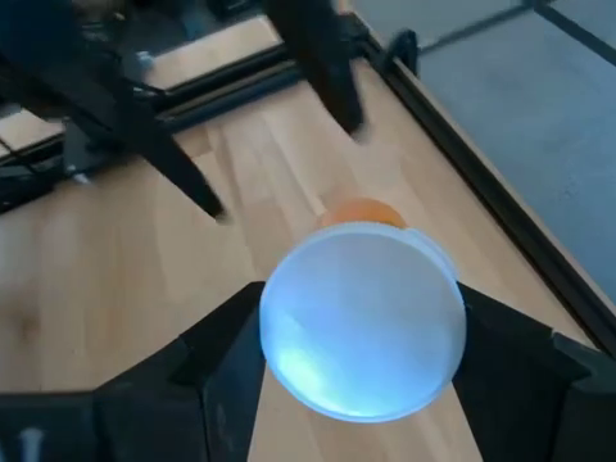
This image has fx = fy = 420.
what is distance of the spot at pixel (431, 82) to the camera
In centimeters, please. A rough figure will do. Roughly 168 cm.
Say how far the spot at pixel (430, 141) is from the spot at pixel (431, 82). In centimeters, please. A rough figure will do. Roughly 136 cm.
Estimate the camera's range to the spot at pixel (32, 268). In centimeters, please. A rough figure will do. Roughly 49 cm.
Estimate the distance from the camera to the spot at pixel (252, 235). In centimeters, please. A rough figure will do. Roughly 46 cm.
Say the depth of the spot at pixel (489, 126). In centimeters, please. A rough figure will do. Roughly 150 cm.
